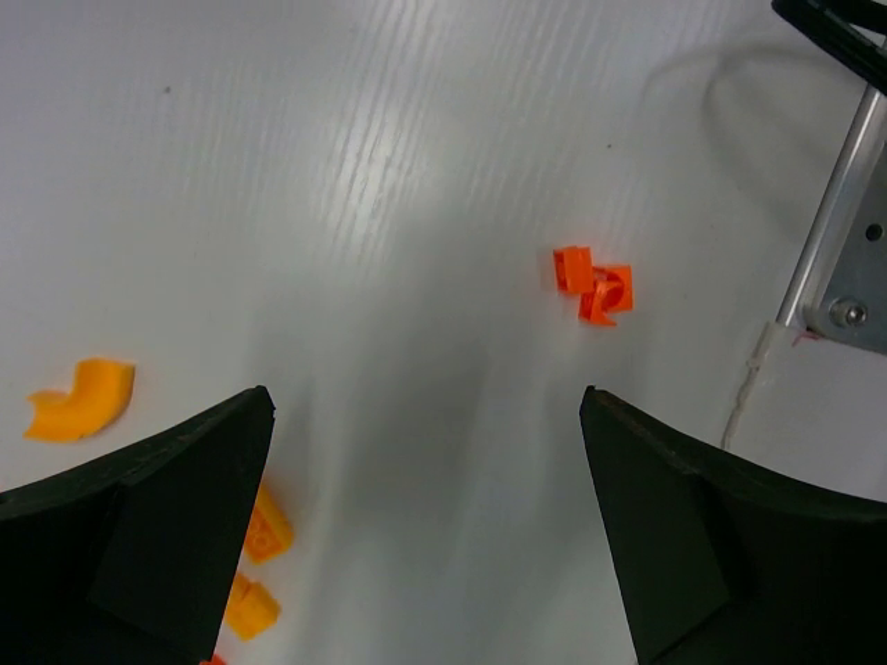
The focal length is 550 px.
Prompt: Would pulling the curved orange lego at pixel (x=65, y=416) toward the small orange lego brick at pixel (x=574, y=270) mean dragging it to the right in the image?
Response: Yes

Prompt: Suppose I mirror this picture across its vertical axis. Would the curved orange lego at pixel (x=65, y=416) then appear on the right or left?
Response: Right

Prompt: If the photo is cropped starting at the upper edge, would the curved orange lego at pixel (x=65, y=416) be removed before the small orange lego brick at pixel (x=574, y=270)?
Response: No

